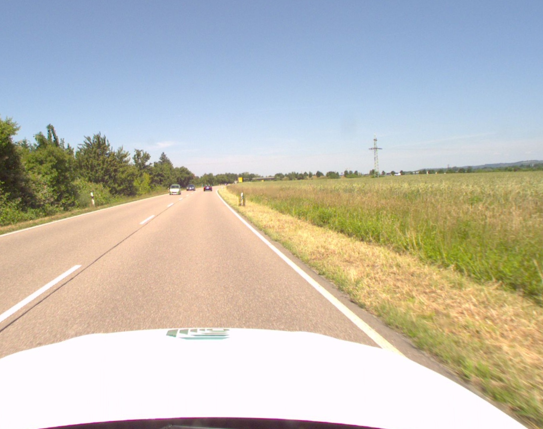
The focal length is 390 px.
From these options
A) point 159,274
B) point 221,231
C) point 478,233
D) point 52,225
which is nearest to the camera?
point 159,274

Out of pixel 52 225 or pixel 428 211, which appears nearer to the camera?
pixel 428 211

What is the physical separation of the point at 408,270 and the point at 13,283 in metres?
6.40

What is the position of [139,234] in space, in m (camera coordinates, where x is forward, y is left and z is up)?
(11.67, 4.15, -0.62)

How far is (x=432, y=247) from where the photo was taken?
805 cm

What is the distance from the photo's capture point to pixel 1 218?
1487cm

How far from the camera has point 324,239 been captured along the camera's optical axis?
10.6m

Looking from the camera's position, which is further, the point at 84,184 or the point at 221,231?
the point at 84,184

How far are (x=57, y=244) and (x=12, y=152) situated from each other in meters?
12.9

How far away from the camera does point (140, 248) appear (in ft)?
29.1

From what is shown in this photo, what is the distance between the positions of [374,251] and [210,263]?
11.6 feet

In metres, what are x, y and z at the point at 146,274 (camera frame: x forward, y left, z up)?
(6.38, 2.14, -1.02)

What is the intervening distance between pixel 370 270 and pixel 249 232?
6.13 meters

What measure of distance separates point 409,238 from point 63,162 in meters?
25.0

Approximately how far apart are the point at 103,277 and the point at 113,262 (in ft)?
4.22

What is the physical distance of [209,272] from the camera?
6699mm

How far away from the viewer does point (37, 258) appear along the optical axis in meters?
7.52

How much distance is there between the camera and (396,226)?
9571 mm

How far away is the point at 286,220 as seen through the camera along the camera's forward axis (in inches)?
629

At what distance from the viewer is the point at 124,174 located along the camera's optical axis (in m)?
48.5

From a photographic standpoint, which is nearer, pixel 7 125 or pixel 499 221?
pixel 499 221

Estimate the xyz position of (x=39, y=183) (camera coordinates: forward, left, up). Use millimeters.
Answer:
(20780, 13749, 1736)

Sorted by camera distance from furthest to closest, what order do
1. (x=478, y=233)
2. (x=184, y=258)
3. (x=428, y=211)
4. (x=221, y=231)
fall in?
(x=221, y=231) → (x=428, y=211) → (x=184, y=258) → (x=478, y=233)
